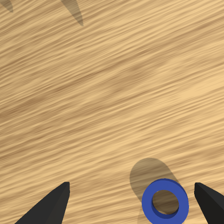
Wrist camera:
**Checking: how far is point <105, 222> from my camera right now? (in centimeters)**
approx. 30.5 centimeters

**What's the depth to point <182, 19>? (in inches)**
approx. 12.4 inches

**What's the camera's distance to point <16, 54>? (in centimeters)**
approx. 38.5 centimeters

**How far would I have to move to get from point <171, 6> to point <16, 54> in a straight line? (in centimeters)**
approx. 25.2 centimeters

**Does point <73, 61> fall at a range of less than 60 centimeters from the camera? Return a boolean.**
true

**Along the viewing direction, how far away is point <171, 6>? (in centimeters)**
approx. 32.2 centimeters

